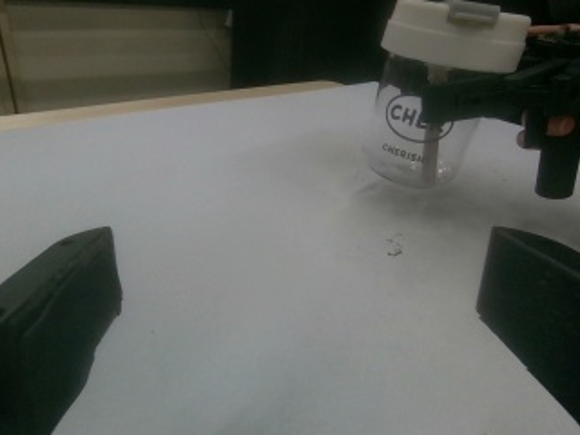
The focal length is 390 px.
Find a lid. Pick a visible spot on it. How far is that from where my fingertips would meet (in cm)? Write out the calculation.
Where the fingertips would meet: pixel (290, 243), depth ~ 11.4 cm
Lid: pixel (455, 33), depth ~ 22.2 cm
Ahead = object depth - fingertip depth = 22.2 - 11.4 = 10.8 cm
Right of the fingertips ~ 10.3 cm
Down from the fingertips ~ -11.2 cm
Distance = sqrt(ahead**2 + right**2 + down**2) = sqrt(10.8**2 + 10.3**2 + (-11.2)**2) = 18.7 cm
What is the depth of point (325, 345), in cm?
18.4
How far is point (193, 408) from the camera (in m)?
0.150
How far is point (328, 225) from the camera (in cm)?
27.4
